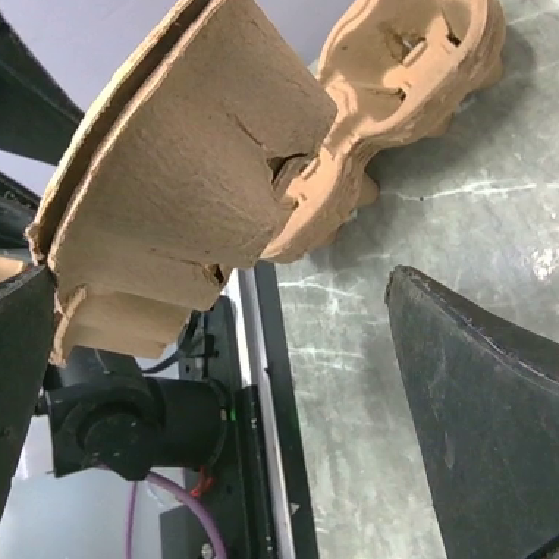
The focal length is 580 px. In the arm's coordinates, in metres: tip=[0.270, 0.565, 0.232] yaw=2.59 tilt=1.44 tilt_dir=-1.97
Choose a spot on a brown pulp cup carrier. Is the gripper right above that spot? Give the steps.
Brown pulp cup carrier: at (417, 44)
Spot straight below the gripper: (223, 275)
Gap right in the picture: about -0.032 m (measured parallel to the ground, though from here the point appears right of the landing spot)
Gap up in the picture: about 0.215 m
Picture right, in the arm's axes = (cos(yaw), sin(yaw)) = (cos(2.59), sin(2.59)) = (-0.852, 0.524)
Picture up, in the arm's axes = (-sin(yaw), cos(yaw)) = (-0.524, -0.852)
Move = gap right * picture right + gap up * picture up = -0.032 * (-0.852, 0.524) + 0.215 * (-0.524, -0.852) = (-0.085, -0.200) m
Goal = tip + move = (0.270, 0.565) + (-0.085, -0.200) = (0.185, 0.365) m
Length of the move = sqrt((-0.085)^2 + (-0.200)^2) = 0.217 m
Lined up (within 0.02 m)? 0.217 >= 0.02, so no
